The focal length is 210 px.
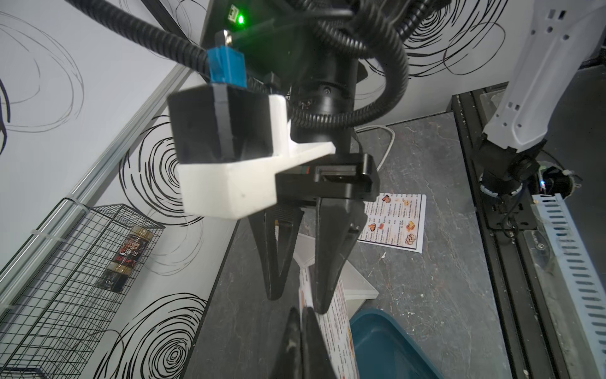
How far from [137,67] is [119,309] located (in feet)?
1.942

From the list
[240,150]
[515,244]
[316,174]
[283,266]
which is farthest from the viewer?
[515,244]

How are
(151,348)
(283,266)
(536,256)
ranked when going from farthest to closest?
(151,348) → (536,256) → (283,266)

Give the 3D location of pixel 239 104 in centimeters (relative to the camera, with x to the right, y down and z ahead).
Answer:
(-2.1, -2.8, 7.2)

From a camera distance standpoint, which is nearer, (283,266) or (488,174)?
(283,266)

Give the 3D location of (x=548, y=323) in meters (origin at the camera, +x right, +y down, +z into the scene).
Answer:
(0.394, 0.196, 0.336)

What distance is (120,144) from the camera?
1.676ft

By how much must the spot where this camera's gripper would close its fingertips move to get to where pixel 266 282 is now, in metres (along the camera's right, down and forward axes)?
(-0.027, 0.015, 0.069)

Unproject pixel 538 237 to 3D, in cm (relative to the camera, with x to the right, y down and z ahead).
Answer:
(44.0, 7.9, 39.1)

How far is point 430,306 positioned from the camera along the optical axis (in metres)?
0.415

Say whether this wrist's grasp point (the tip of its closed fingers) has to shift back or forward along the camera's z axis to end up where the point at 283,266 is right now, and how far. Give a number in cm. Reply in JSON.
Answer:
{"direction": "forward", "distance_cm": 8.5}

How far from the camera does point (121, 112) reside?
0.536 m

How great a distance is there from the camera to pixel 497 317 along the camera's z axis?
1.199ft

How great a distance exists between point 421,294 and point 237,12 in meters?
0.510

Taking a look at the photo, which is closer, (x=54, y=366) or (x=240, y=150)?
(x=240, y=150)

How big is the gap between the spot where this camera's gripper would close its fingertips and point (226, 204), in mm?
57

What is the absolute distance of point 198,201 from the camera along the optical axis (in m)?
0.080

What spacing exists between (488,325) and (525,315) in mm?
57

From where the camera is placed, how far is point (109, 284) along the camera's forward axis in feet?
1.196

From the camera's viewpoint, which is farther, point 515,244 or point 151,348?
point 151,348

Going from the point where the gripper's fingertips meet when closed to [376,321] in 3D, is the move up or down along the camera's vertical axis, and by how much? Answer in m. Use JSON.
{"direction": "down", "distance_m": 0.185}

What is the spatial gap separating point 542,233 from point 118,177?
923 millimetres

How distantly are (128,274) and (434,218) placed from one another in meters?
0.639

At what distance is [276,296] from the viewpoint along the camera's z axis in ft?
0.554

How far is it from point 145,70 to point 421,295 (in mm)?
870

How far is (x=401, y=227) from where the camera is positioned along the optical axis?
0.516 m

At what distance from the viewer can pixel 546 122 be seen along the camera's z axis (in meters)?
0.323
